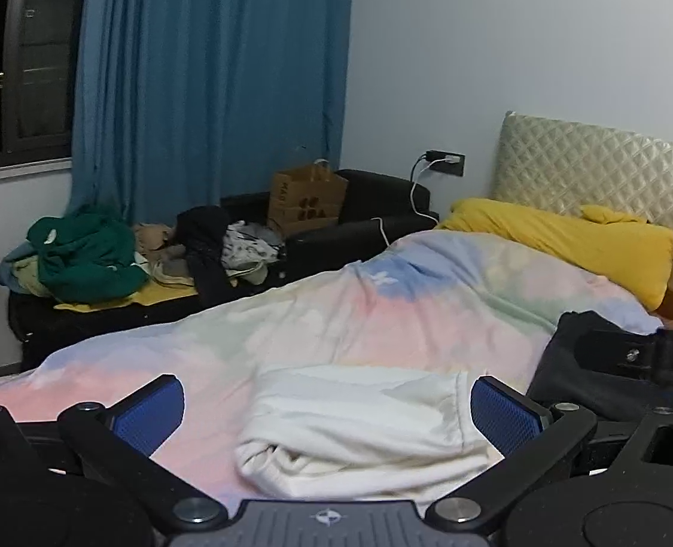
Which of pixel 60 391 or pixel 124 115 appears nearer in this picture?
pixel 60 391

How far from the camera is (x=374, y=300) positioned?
968 mm

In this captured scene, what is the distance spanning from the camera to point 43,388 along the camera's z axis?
57.1 centimetres

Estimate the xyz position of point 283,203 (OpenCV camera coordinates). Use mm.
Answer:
(-238, -312, 1985)

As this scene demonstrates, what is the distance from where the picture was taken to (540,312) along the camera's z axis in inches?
35.14

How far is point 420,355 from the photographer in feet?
2.62

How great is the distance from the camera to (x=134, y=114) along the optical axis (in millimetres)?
1617

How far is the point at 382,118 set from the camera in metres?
2.06

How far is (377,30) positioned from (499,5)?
0.72 m

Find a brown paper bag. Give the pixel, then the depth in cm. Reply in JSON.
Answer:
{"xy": [307, 200], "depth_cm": 202.1}

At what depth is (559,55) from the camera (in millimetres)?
1275

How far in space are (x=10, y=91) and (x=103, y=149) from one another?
533 millimetres

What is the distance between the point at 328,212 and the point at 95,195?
41.47 inches

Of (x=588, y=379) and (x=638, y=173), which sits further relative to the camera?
(x=638, y=173)

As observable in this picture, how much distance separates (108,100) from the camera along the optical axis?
4.929 feet

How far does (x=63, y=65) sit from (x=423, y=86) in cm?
158.0

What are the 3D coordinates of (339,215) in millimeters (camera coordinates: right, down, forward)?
(14, -274, 2122)

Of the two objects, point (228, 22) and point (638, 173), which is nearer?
point (638, 173)
